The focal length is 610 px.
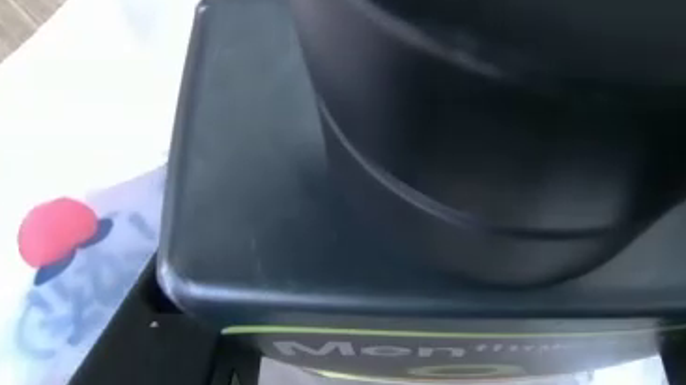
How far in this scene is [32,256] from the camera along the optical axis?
21.0cm

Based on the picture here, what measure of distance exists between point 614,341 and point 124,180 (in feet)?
0.623

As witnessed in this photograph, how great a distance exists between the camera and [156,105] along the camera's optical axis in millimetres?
220

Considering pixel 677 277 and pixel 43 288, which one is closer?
pixel 677 277

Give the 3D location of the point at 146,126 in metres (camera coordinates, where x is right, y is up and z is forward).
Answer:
(-0.069, 0.024, 0.222)

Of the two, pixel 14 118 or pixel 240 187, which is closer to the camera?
pixel 240 187

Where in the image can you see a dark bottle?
(486,251)

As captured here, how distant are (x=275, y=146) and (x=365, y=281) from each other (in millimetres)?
20

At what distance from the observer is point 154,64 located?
21.7 cm

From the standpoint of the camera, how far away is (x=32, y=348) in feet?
0.678

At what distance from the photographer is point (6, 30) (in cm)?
27.9

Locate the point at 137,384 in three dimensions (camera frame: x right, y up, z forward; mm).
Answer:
(-25, -23, 78)

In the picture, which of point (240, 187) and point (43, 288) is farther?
point (43, 288)

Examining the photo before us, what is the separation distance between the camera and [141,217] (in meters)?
0.228

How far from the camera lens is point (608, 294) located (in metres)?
0.068

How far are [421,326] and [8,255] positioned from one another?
0.570ft

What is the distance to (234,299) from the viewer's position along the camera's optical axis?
7.1cm

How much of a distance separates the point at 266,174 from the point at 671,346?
0.201ft
